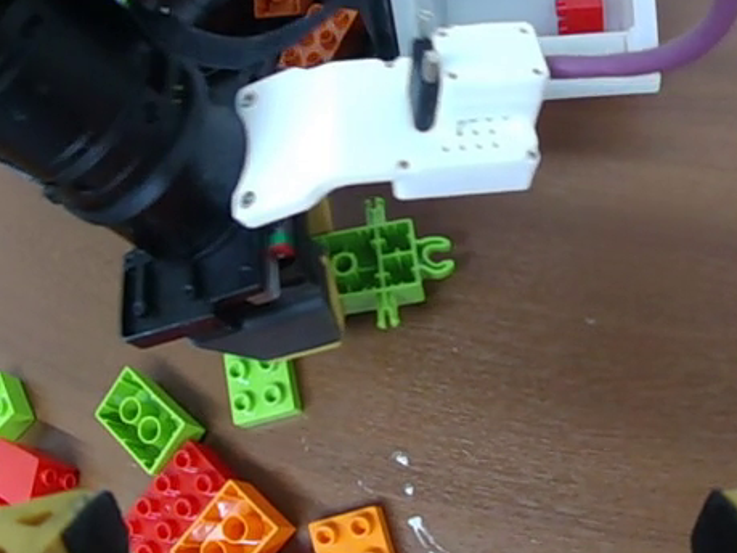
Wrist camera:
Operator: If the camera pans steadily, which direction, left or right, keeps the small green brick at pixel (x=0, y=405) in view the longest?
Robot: left
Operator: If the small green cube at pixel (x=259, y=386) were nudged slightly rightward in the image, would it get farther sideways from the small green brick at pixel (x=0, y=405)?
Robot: yes
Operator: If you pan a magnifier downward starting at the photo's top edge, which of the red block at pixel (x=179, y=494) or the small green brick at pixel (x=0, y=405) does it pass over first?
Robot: the small green brick
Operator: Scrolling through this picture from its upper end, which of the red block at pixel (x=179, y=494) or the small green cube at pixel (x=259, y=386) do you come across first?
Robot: the small green cube
